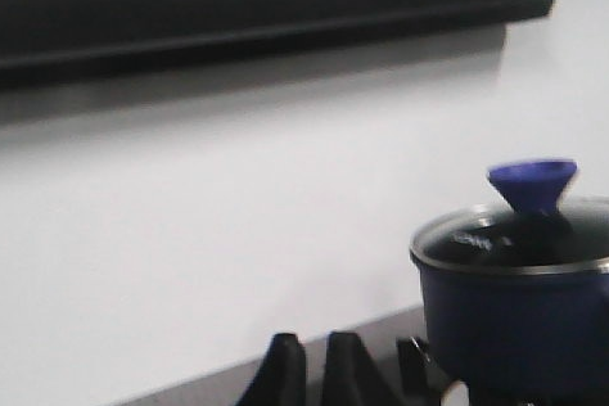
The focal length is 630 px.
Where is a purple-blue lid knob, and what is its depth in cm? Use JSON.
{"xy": [531, 185], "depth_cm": 40.4}
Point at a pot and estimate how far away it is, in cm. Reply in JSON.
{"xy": [551, 297], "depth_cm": 35.1}
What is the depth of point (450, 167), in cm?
69.4
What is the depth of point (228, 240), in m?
0.604
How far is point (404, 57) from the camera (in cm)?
65.4
